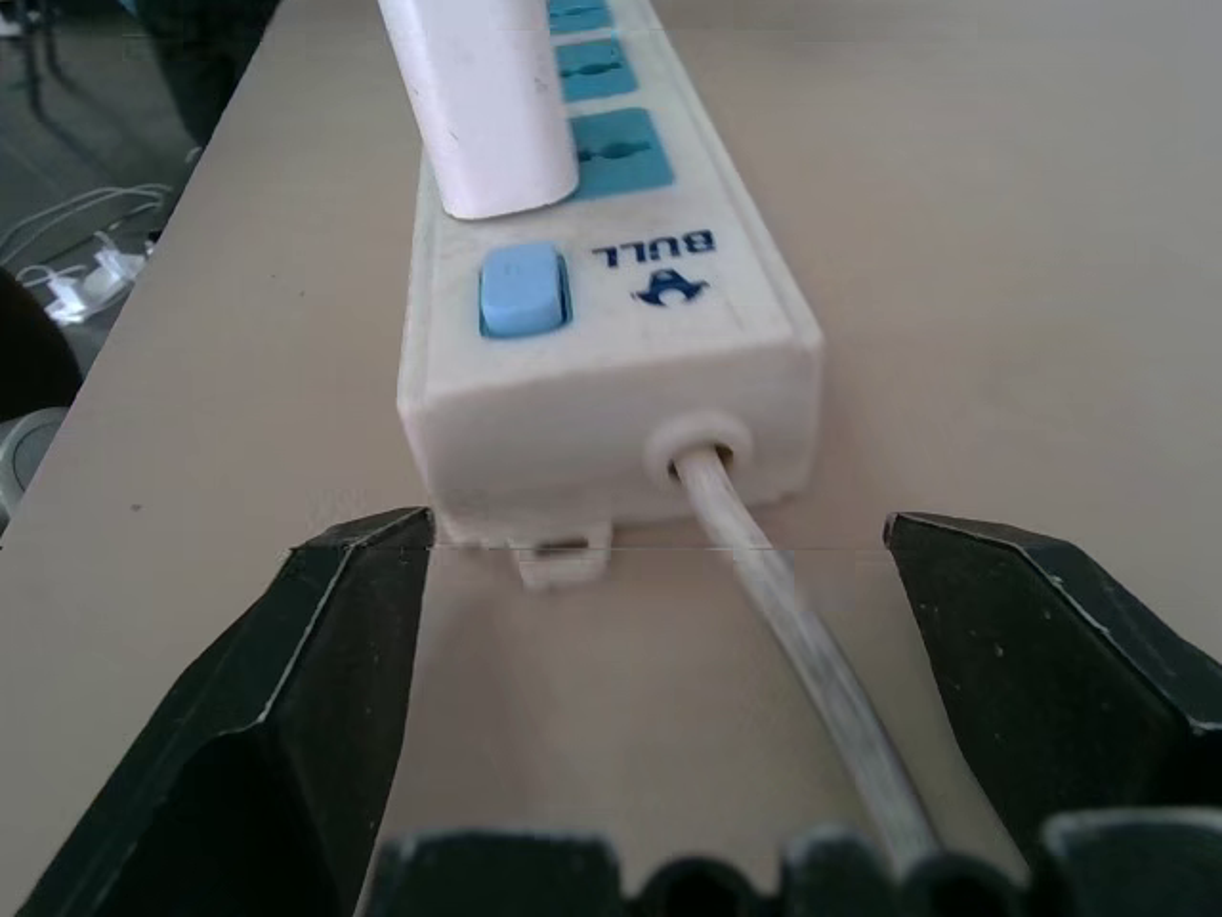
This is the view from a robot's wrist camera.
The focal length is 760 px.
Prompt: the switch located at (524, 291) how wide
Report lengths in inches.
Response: 0.5 inches

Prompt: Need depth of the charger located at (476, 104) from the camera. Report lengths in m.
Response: 0.119 meters

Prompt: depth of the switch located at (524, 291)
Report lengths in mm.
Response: 108 millimeters

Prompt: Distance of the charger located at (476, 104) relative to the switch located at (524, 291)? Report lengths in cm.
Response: 3.5 centimeters

